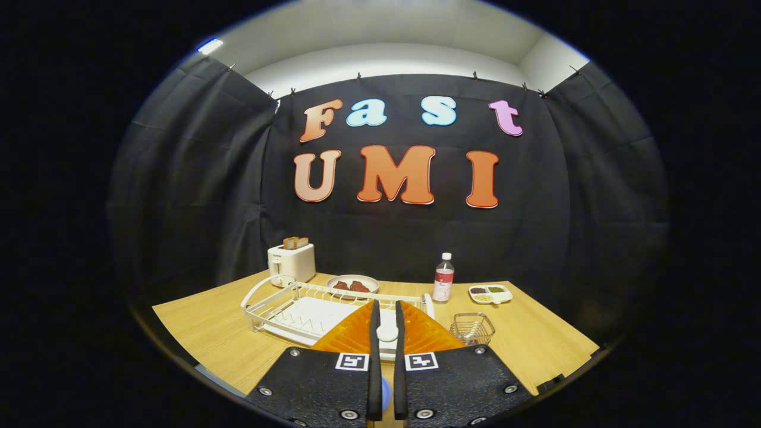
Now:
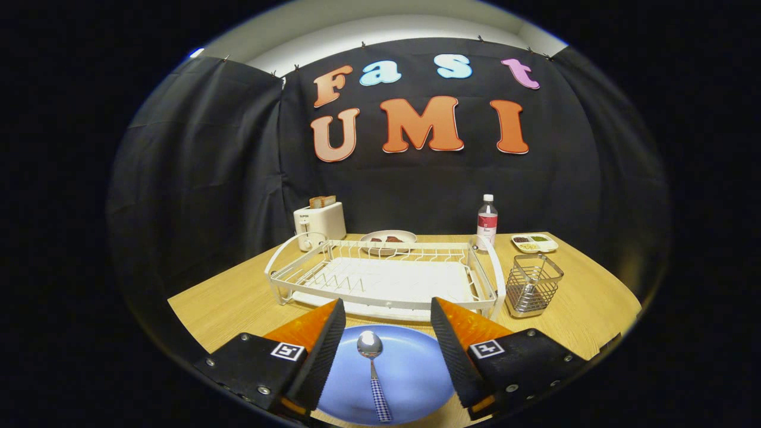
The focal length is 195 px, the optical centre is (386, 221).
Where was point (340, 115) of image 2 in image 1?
[322, 155]
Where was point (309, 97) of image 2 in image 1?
[297, 129]
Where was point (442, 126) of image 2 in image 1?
[415, 178]
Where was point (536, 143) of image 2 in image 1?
[507, 195]
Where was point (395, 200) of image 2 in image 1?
[363, 245]
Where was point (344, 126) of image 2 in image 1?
[325, 167]
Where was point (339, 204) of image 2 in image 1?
[310, 246]
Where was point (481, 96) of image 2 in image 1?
[459, 146]
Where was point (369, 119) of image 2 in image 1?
[348, 163]
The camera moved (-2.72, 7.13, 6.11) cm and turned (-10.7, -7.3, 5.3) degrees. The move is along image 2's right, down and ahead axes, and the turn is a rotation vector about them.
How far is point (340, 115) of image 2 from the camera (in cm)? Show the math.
Match in image 1: (322, 155)
Lens distortion: too large to triangulate
Depth by eye ≈ 83.4 cm
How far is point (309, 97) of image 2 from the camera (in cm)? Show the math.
Match in image 1: (297, 129)
Lens distortion: too large to triangulate
Depth by eye ≈ 84.8 cm
